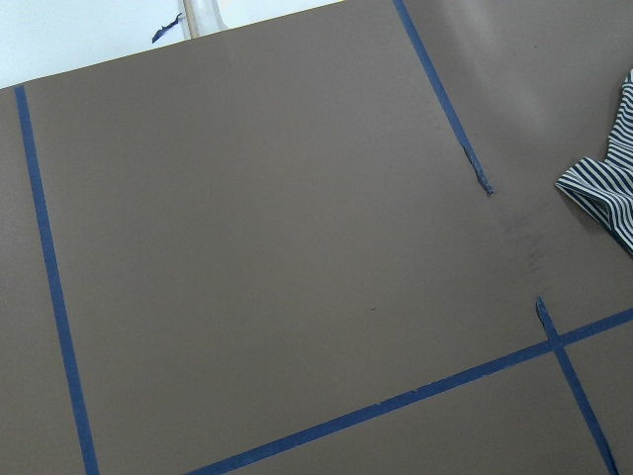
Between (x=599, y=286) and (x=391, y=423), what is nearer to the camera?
(x=391, y=423)

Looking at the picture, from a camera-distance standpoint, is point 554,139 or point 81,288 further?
point 554,139

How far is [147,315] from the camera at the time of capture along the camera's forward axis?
39.9cm

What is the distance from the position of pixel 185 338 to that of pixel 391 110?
29.3 cm

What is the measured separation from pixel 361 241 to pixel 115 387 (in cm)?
24.5

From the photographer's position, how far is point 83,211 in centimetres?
42.2

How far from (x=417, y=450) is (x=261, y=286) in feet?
0.621

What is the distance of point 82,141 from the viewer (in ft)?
1.446

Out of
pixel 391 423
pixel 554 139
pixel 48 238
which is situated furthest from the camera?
pixel 554 139

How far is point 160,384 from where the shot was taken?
1.261 feet

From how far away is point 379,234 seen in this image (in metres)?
0.427

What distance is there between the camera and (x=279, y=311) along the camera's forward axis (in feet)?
1.327

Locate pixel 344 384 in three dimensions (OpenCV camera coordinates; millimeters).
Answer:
(23, 122, 390)

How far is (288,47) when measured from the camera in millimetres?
478

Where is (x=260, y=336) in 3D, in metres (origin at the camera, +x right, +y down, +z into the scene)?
(-0.049, 0.084, 0.398)

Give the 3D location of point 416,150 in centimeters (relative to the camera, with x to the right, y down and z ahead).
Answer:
(9.8, -8.8, 45.2)

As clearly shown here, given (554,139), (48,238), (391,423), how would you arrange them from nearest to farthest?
(391,423)
(48,238)
(554,139)

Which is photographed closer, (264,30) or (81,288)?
(81,288)

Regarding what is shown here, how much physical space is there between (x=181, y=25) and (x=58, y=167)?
0.726 ft

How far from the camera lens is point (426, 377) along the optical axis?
394 mm

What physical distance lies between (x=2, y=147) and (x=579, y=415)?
576 millimetres

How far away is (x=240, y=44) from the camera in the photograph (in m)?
0.477

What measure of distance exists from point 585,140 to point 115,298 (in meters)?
0.475
